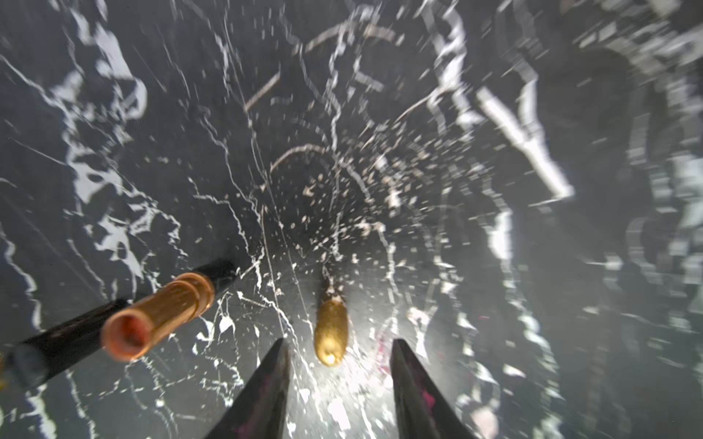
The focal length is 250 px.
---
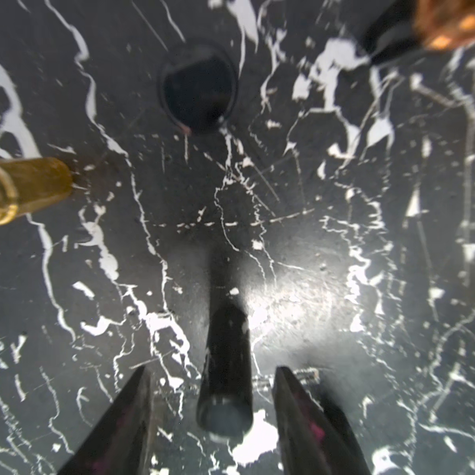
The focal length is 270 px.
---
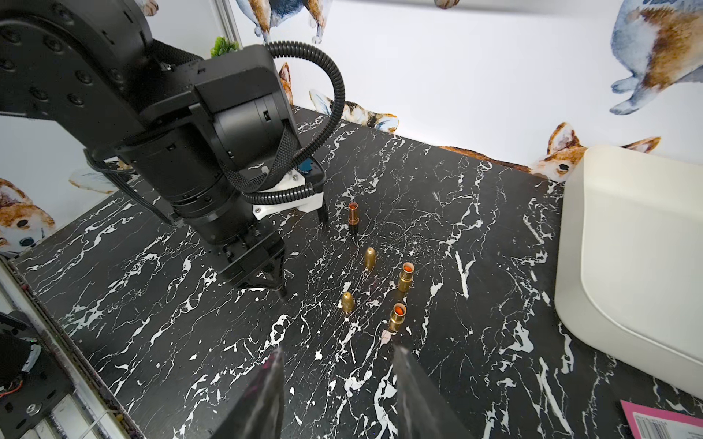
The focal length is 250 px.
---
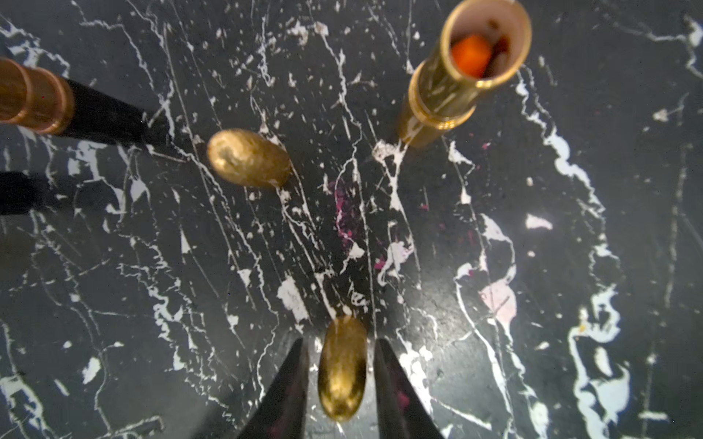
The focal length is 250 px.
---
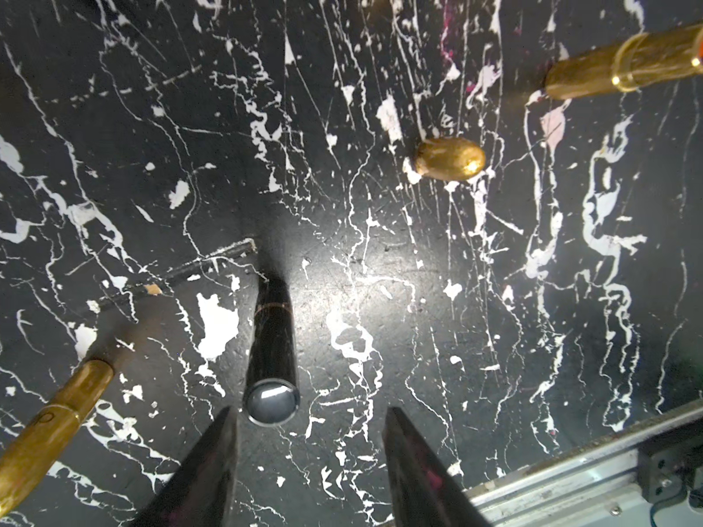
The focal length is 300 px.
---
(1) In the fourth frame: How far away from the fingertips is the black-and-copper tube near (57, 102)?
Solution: 5 inches
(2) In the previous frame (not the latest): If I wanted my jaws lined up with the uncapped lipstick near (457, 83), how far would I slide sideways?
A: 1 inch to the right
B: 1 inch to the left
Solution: A
